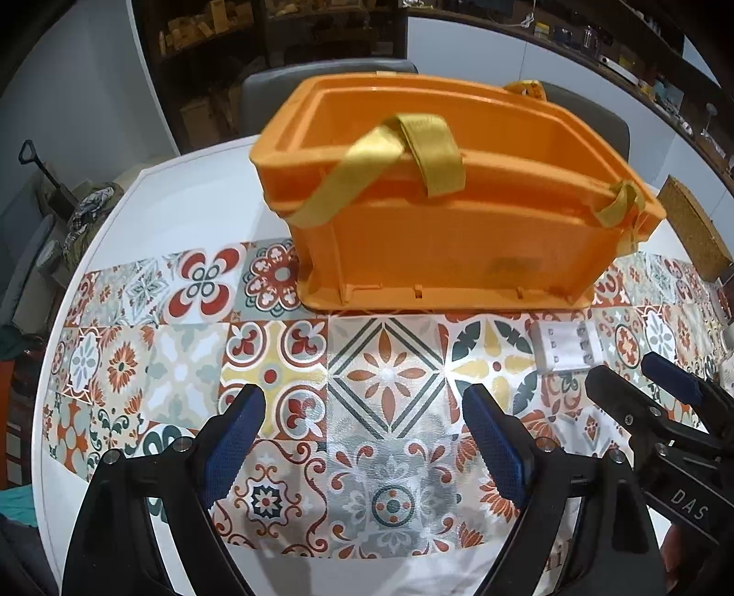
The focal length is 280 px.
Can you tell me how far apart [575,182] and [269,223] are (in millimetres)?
294

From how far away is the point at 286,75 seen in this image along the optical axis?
1.296 ft

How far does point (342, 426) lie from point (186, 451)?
13.8cm

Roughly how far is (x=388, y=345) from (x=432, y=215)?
113 millimetres

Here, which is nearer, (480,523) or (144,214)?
(480,523)

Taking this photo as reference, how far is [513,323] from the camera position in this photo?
22.9 centimetres

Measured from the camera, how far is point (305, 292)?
227 millimetres

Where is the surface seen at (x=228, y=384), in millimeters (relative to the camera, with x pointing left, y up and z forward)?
(111, -60, 208)

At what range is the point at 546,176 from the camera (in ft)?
0.358

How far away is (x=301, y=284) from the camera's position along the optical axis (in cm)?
23.3

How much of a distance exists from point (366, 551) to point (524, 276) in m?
0.246

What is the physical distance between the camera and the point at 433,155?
106 mm

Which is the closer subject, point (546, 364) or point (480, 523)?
point (480, 523)

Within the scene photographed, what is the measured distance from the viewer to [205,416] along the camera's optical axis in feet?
0.637

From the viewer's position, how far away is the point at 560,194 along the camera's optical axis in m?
0.120

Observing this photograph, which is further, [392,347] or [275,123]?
[392,347]

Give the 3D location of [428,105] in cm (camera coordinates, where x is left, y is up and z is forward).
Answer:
(-6.5, 20.6, 22.1)

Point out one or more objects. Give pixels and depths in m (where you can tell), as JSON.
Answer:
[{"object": "orange plastic crate", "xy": [450, 239], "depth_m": 0.168}, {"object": "brown woven box", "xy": [692, 229]}, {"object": "white table", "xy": [183, 201], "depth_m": 0.343}]
